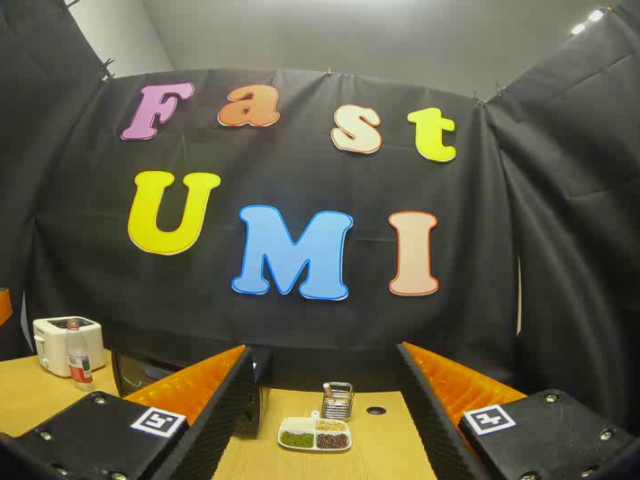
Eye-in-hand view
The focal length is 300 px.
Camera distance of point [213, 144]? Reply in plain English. In this image, the depth of point [213, 144] is roughly 88.1 centimetres.
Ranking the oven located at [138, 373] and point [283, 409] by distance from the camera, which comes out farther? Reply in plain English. Comparing the oven located at [138, 373] with point [283, 409], the object at greater depth is point [283, 409].
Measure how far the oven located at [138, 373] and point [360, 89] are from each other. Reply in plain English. The actual distance between the oven located at [138, 373] and point [360, 89] is close to 129.3 centimetres.
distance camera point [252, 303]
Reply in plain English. The camera sees point [252, 303] at a depth of 80.4 centimetres.
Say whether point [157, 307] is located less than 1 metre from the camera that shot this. yep
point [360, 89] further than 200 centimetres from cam nope
